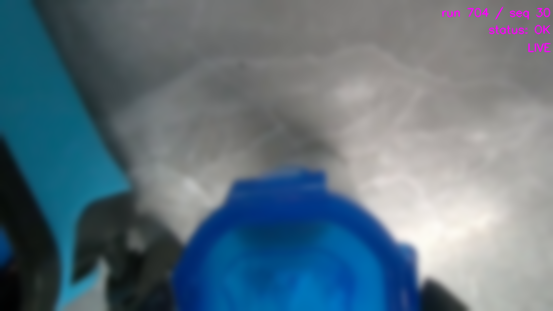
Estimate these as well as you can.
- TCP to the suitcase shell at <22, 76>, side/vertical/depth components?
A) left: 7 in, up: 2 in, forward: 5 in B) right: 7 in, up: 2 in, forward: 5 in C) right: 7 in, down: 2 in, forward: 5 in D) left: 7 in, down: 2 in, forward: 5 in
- A
